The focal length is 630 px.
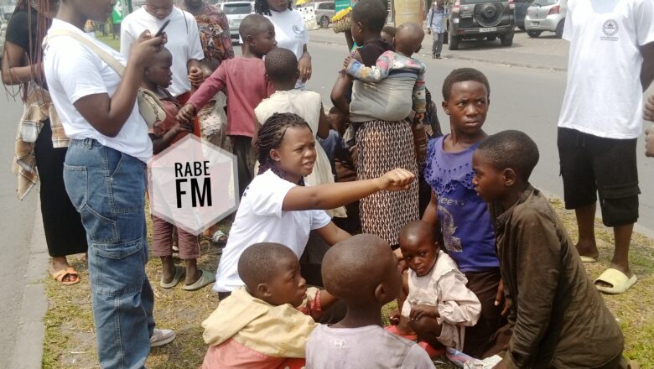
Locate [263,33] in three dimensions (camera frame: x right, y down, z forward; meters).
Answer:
(-0.43, -1.03, 4.33)

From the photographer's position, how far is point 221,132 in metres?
4.70

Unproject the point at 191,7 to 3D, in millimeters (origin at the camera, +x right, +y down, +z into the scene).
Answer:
(-1152, -1509, 5387)

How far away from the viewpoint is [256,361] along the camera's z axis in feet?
8.14

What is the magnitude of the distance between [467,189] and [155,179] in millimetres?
2105

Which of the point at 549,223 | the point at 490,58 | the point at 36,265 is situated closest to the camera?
the point at 549,223

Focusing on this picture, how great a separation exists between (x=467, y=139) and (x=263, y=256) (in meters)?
1.34

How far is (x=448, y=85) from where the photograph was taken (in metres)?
3.34

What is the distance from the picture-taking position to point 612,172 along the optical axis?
151 inches

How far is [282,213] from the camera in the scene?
2.92 meters

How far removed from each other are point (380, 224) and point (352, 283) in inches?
77.8

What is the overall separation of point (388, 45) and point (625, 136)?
159cm

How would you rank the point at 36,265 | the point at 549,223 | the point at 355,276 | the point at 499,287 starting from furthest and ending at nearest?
1. the point at 36,265
2. the point at 499,287
3. the point at 549,223
4. the point at 355,276

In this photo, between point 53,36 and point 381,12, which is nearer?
point 53,36

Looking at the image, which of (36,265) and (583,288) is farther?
(36,265)

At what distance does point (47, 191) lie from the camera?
4.26m

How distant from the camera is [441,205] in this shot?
3393 millimetres

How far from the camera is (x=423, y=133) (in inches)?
169

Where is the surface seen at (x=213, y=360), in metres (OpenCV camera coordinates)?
(-0.46, 0.71, 2.55)

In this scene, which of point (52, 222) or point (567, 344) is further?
point (52, 222)

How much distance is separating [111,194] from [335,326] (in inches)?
47.2

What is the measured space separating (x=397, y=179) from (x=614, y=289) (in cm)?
210

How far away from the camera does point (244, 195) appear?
9.90 feet
